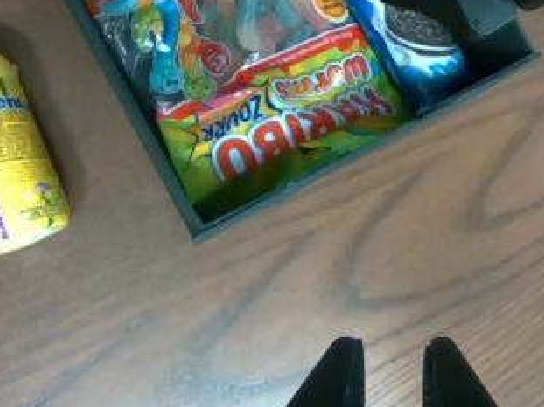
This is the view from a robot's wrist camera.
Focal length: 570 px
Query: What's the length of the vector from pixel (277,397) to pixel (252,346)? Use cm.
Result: 3.1
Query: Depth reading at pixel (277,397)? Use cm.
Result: 32.8
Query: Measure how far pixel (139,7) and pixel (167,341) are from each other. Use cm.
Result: 17.9
